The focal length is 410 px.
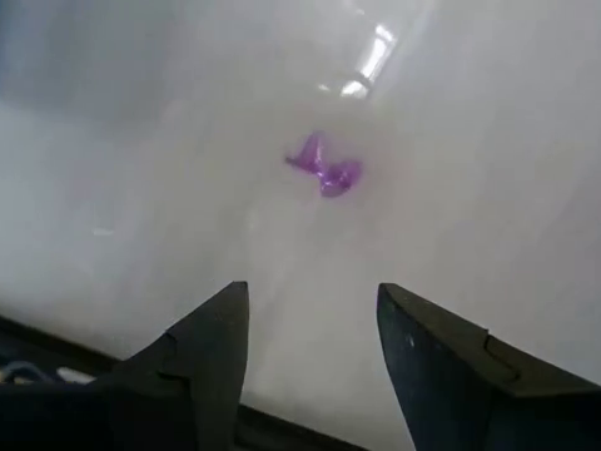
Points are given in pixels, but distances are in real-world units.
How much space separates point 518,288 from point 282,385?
15.5cm

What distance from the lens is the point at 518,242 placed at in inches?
9.17

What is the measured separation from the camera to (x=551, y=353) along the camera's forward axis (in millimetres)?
262

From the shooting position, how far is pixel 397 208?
22.1 cm

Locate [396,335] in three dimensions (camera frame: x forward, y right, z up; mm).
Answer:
(93, 22, -25)

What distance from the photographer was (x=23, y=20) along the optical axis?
17.7 centimetres

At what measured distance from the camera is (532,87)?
8.04 inches

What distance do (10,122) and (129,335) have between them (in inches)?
5.19

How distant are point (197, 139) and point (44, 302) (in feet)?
0.44

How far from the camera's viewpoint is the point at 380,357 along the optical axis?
25.4 centimetres

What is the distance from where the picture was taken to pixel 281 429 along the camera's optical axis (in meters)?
0.26

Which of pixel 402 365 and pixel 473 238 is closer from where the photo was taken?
pixel 402 365

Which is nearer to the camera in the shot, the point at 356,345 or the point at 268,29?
the point at 268,29

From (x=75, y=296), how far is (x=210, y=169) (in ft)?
0.36

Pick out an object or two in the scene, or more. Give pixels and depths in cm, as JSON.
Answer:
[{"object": "purple trinket", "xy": [324, 165], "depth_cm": 21.0}]

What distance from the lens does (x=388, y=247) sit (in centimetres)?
22.9

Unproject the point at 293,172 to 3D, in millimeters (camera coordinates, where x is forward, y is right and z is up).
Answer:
(210, -4, 27)

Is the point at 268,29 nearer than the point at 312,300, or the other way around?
the point at 268,29
